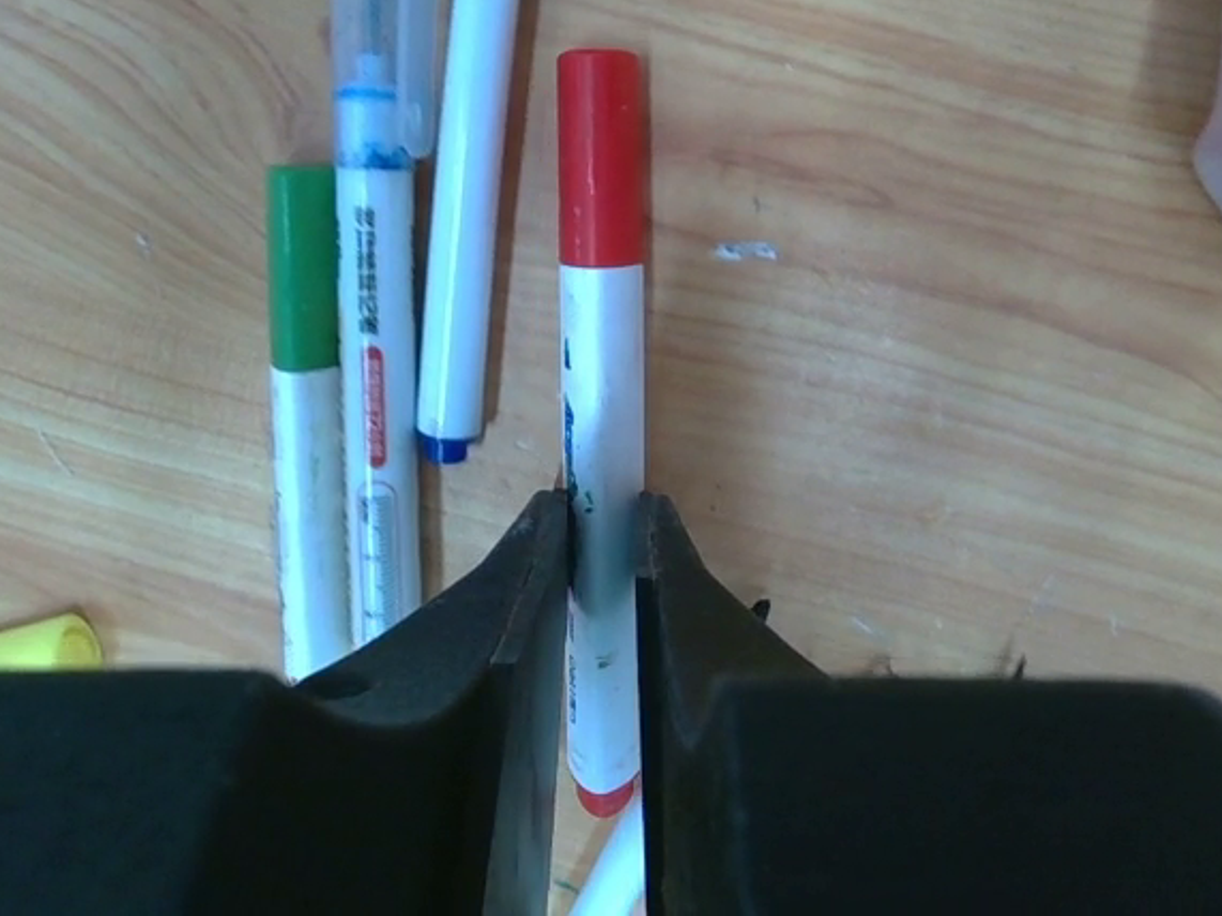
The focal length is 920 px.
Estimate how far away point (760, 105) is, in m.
0.14
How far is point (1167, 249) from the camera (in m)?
0.14
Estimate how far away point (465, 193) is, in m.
0.13
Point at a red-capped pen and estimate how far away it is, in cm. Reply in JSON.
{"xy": [602, 352], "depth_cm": 13.6}
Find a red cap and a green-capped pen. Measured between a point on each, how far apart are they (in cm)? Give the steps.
Red cap: at (600, 157), depth ≈ 13.0 cm
Green-capped pen: at (307, 424), depth ≈ 14.2 cm
Offset across the image ≈ 6.0 cm
Depth offset = 14.2 - 13.0 = 1.2 cm
Distance = √(offset across the image² + depth offset²) = √(6.0² + 1.2²) = 6.1 cm
